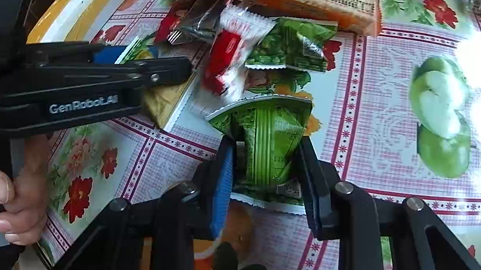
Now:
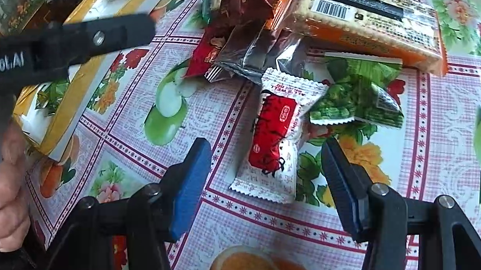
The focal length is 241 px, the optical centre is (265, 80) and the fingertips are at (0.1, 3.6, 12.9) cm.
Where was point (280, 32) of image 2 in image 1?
[232, 2]
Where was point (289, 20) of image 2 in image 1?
out of view
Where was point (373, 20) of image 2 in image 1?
out of view
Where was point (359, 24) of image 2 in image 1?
out of view
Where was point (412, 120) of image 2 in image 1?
[345, 73]
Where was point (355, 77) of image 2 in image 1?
[283, 28]
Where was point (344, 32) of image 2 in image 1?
out of view
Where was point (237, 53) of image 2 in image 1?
[194, 19]
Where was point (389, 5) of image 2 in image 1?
out of view
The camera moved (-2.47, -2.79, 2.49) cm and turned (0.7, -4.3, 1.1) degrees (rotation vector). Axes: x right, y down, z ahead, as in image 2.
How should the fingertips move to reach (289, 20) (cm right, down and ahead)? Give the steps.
Same point in image 1: out of view, so can't triangulate
Estimated depth ≈ 15.2 cm
Right of the camera = (x − centre x) × depth / focal length = (289 − 265) × 15.2 / 241 = 1.5 cm
Down from the camera = (y − centre y) × depth / focal length = (20 − 80) × 15.2 / 241 = -3.8 cm
From the fingertips = (right, down, depth) − fingertips = (1.5, -3.8, 15.2) − (0.1, 3.6, 12.9) = (1.4, -7.4, 2.3) cm
Between the fingers? no
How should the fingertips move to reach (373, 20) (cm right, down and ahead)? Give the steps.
Same point in image 1: out of view, so can't triangulate
Estimated depth ≈ 14.1 cm
Right of the camera ≈ 7.0 cm
Down from the camera ≈ -3.9 cm
From the fingertips = (right, down, depth) − fingertips = (7.0, -3.9, 14.1) − (0.1, 3.6, 12.9) = (6.9, -7.5, 1.2) cm
Between the fingers? no
